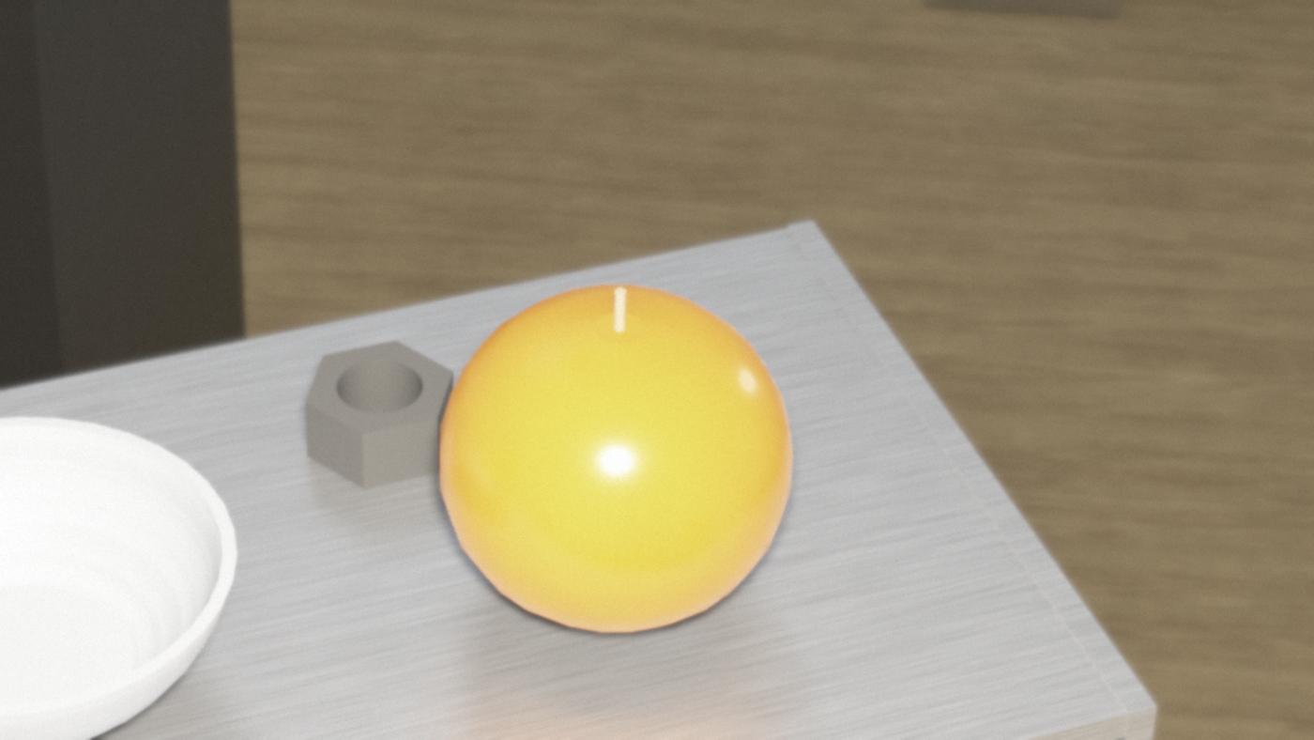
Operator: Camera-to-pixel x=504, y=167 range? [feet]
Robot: 11.3
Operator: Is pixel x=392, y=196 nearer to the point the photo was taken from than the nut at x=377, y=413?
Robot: No.
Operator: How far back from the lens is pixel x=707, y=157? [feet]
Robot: 11.4
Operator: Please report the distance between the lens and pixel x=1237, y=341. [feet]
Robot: 10.8
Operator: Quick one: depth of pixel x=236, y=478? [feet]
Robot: 3.1
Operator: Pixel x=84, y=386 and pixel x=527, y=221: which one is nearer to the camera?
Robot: pixel x=84, y=386
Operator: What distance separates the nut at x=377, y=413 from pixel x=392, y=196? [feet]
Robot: 8.2
